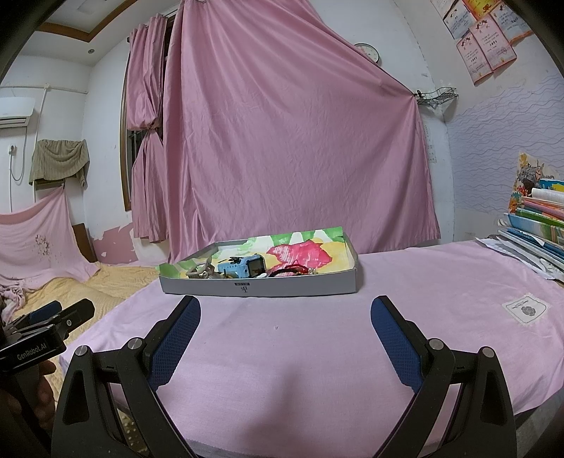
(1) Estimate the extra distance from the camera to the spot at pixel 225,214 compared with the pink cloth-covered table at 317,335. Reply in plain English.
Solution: Measured from the camera, the spot at pixel 225,214 sits behind the pink cloth-covered table at 317,335 by 93.9 cm.
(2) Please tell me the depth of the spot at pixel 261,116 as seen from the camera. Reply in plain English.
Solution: The camera sees the spot at pixel 261,116 at a depth of 110.2 cm.
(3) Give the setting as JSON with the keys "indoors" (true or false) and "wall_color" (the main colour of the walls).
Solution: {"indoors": true, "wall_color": "white"}
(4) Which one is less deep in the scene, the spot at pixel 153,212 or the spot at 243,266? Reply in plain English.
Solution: Between the spot at pixel 153,212 and the spot at 243,266, the one that comes first in depth is the spot at 243,266.
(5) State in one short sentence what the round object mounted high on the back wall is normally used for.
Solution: It looks like a wall clock, which is normally used for telling the time.
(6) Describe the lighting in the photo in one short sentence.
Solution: The scene is brightly and fairly evenly lit.
